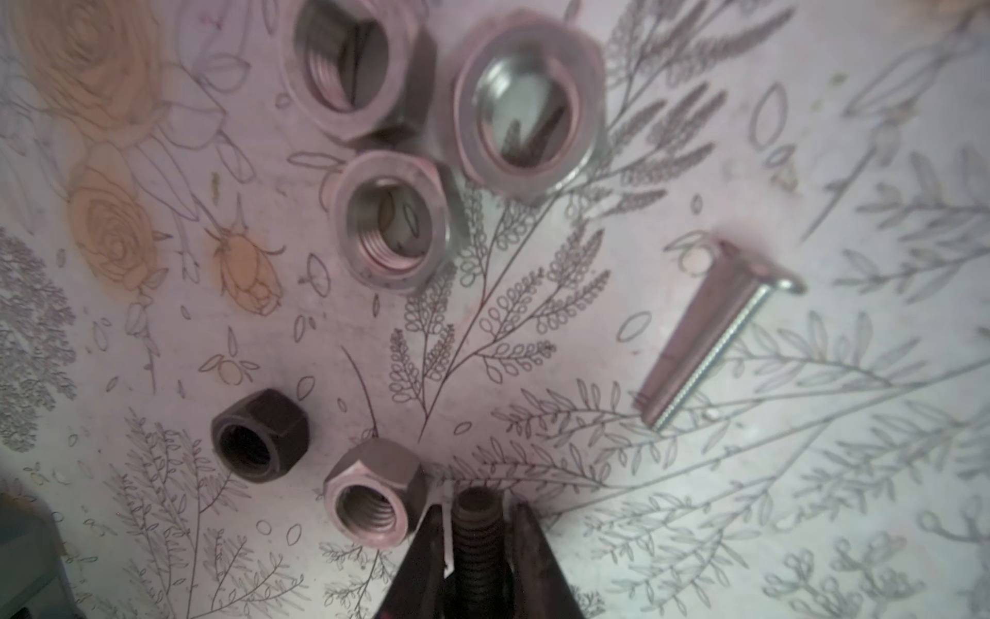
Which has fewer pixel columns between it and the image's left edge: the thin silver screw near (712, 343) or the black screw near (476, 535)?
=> The black screw
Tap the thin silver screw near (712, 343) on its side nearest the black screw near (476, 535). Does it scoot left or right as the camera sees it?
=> Right
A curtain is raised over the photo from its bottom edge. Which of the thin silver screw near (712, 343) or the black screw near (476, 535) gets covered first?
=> The black screw
